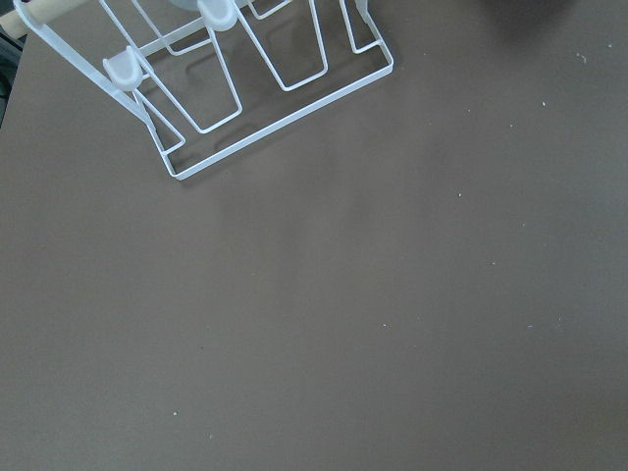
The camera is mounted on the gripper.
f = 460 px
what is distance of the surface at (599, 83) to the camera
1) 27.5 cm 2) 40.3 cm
2) 40.3 cm
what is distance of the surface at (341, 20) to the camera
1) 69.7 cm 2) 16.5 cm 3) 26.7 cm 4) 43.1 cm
4) 43.1 cm
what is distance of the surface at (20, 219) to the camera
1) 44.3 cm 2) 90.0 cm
1) 44.3 cm
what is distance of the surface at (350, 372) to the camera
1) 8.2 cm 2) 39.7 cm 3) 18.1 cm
2) 39.7 cm
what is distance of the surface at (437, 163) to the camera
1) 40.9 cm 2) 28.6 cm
1) 40.9 cm
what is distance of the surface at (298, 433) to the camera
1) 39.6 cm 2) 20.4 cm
1) 39.6 cm
